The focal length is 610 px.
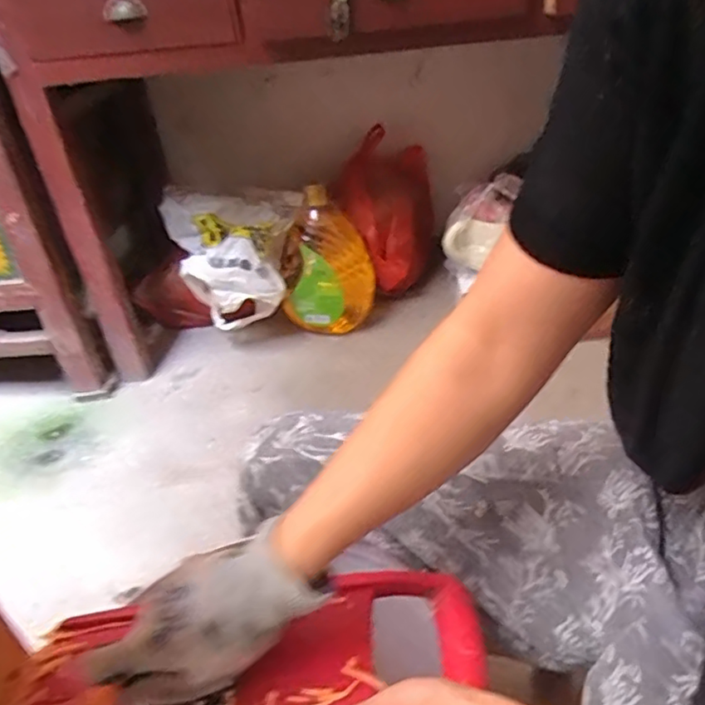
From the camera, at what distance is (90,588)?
35.75 inches

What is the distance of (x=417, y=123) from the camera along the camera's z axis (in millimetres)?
1542

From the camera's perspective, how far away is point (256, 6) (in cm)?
95.3

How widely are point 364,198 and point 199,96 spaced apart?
524mm

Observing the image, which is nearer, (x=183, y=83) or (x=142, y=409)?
(x=142, y=409)

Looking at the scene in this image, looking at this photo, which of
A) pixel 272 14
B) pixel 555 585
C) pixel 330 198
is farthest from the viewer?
pixel 330 198

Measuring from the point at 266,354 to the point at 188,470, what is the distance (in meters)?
0.365

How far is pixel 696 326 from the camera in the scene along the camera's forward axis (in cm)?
24.9

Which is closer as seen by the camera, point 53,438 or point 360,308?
point 53,438

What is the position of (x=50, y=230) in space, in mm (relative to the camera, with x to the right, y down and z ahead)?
(-578, -233, 1192)

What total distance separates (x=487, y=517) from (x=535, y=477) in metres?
0.048

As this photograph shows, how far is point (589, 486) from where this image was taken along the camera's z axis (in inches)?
17.39

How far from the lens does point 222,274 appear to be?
1.297 metres

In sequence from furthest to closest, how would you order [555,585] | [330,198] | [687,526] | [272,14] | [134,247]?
[134,247] → [330,198] → [272,14] → [555,585] → [687,526]

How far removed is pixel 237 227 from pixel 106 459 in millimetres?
573

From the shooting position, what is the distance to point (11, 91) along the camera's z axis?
3.421ft

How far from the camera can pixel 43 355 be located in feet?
4.139

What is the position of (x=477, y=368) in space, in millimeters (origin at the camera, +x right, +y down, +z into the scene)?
(73, 9, 351)

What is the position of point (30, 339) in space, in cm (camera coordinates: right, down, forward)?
(-63.7, -2.5, 122.7)

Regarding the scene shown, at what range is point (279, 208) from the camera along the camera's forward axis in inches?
55.65

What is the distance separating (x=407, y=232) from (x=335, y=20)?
23.46 inches

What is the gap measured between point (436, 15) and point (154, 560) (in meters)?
0.973
